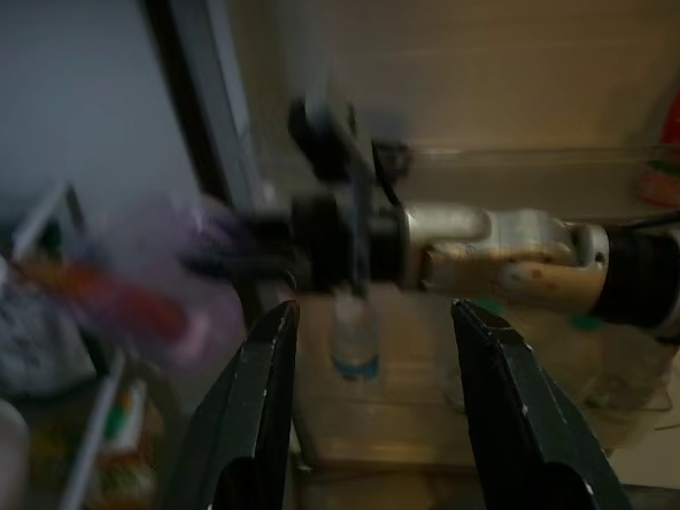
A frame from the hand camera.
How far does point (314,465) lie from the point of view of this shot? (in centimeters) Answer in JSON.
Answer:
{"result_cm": 86.2}
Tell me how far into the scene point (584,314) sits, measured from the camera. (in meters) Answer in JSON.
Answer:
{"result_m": 0.267}
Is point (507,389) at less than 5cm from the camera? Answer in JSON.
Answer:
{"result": false}
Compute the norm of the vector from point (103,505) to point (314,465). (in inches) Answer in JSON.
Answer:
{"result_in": 17.8}
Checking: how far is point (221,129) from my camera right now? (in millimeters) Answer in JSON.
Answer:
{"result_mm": 442}
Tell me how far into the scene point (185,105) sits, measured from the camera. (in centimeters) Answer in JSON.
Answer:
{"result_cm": 42.8}
